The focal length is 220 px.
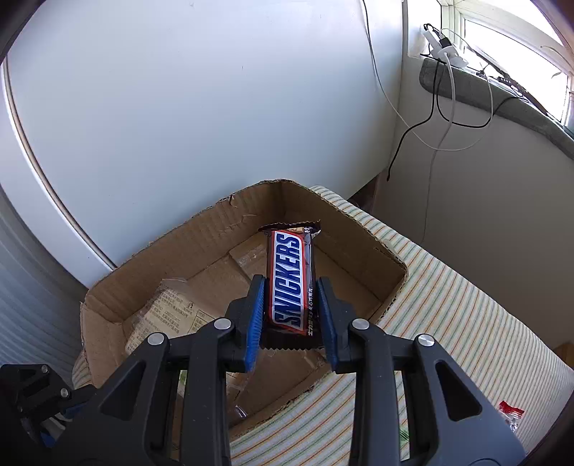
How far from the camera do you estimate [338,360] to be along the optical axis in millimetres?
64

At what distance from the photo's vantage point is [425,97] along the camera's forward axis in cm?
35.2

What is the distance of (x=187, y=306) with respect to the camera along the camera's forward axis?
0.15m

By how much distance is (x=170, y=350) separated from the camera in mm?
64

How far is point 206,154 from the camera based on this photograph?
0.670 feet

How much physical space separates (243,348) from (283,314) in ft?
0.11

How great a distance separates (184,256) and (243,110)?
162 millimetres

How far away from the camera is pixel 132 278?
177 mm

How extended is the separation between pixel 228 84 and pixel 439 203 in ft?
1.68

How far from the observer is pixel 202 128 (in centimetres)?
18.5

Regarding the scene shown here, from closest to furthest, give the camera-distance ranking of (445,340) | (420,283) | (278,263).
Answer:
(278,263) → (445,340) → (420,283)

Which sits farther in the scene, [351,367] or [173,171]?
[173,171]

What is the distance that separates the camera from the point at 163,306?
0.509 ft

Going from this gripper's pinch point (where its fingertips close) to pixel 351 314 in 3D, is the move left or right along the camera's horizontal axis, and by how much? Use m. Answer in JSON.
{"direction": "right", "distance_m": 0.025}

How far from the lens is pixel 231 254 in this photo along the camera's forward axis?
9.23 inches

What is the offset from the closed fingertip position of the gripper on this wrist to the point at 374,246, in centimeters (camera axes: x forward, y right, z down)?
(3.9, 6.8, -2.0)

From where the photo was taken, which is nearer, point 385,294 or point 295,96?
point 385,294

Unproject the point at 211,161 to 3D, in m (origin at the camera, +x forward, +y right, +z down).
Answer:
(0.212, -0.079, -0.067)

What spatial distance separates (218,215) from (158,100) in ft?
0.42

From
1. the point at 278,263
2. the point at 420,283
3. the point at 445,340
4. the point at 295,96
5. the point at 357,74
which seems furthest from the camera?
the point at 357,74

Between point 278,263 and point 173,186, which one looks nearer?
point 278,263

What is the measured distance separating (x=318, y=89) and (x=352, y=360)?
29.8cm

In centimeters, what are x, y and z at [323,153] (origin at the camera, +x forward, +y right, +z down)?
(33.3, 5.6, -11.5)

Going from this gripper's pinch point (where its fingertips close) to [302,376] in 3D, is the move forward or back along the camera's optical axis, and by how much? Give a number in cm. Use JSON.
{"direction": "forward", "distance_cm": 2.0}

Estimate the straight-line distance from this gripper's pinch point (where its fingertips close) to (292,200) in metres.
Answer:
0.12

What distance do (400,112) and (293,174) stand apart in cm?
34.8

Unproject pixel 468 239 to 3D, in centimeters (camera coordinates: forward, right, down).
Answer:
(42.1, 45.5, 3.4)
